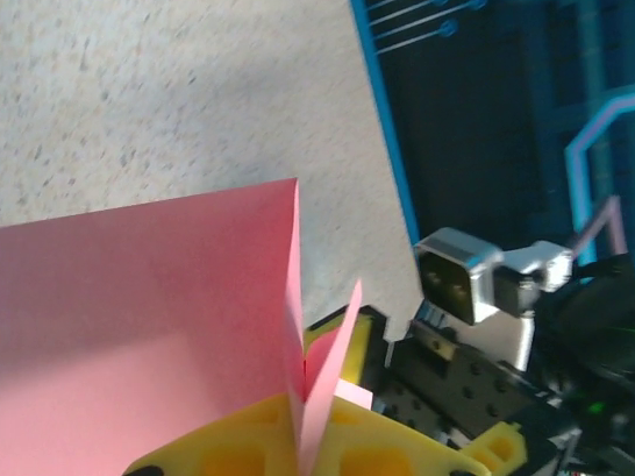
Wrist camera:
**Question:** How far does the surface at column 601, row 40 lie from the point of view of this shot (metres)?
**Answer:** 0.516 metres.

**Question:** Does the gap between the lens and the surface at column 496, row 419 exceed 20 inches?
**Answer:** No.

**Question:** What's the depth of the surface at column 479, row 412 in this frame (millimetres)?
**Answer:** 243 millimetres.

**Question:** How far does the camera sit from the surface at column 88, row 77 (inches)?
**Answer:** 9.5 inches.

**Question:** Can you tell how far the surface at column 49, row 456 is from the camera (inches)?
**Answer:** 6.2 inches.

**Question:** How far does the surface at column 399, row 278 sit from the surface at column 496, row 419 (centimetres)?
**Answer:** 36.2 centimetres.

